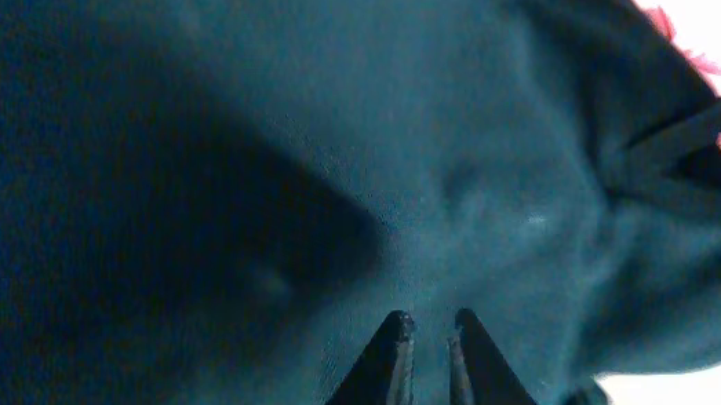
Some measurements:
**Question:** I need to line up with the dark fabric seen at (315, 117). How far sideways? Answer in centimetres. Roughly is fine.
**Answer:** left by 4 centimetres

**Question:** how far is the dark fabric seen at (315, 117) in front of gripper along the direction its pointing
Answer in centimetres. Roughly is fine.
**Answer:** around 9 centimetres

